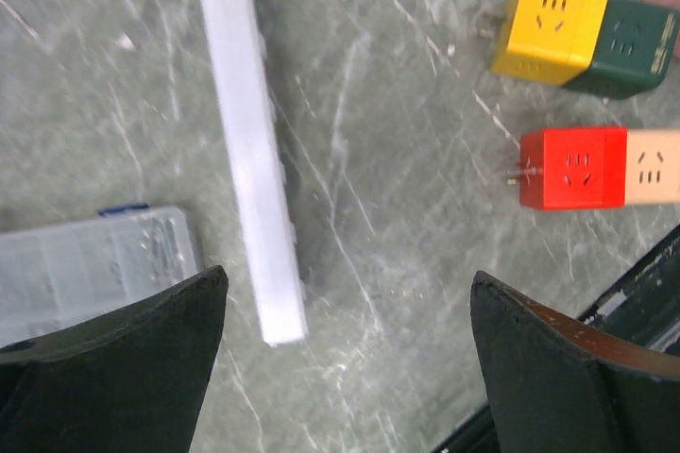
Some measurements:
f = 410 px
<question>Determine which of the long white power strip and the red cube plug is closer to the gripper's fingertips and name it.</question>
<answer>the long white power strip</answer>
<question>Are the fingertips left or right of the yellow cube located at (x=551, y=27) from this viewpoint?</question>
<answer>left</answer>
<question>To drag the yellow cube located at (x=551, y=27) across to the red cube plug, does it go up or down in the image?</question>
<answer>down</answer>
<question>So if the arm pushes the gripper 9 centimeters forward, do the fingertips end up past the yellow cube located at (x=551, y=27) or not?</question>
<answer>nope</answer>
